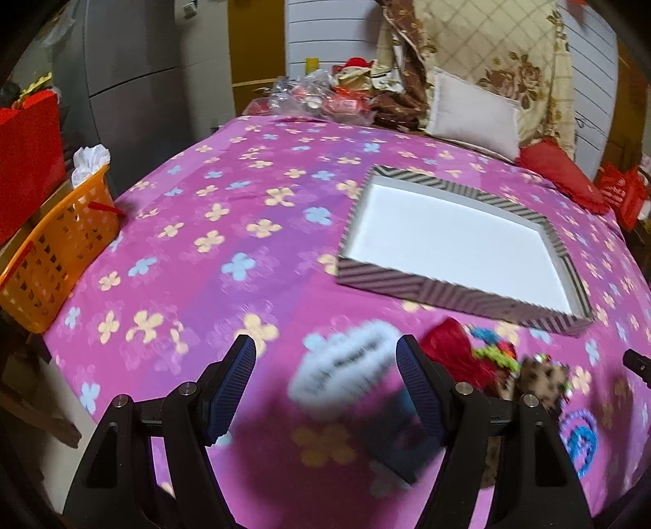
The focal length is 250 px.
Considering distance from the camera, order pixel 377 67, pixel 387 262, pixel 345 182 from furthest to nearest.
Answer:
1. pixel 377 67
2. pixel 345 182
3. pixel 387 262

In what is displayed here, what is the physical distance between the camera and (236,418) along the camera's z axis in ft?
0.52

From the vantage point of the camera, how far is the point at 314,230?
30.5 centimetres

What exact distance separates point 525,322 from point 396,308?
14.9 cm

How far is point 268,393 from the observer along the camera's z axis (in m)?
0.17

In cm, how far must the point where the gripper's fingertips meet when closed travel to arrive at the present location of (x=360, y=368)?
3.5

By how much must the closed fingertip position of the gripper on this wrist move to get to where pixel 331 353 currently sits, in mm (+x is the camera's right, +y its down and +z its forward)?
(4, 16, 22)

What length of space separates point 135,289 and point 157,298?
0.149 feet

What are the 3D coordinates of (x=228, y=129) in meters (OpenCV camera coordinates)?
(-0.271, -0.401, 0.575)

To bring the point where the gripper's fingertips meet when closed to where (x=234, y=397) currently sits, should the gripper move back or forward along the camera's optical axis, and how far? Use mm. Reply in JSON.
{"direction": "back", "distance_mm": 50}

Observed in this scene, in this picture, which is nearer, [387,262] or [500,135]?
[387,262]

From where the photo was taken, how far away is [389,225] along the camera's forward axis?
1.019 ft

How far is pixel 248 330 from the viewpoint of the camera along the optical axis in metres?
0.21

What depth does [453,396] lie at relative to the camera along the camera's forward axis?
0.223ft

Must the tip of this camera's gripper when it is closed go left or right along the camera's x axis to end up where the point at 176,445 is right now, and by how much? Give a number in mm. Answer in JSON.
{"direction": "left", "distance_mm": 39}

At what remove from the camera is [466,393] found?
67mm

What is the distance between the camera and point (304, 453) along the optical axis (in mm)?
142

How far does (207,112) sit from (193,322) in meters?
1.58

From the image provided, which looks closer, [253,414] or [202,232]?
[253,414]

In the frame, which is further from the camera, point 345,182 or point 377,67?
point 377,67

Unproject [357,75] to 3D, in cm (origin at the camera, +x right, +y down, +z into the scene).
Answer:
(12.8, -81.5, 78.6)

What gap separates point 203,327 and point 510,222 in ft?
1.52

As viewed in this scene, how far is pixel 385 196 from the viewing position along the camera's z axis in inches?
14.08

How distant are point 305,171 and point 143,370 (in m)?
0.40

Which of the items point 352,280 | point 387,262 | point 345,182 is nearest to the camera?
point 352,280

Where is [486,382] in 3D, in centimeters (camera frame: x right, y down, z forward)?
(12.8, 8.7, 15.6)

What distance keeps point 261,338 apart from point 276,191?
0.23m
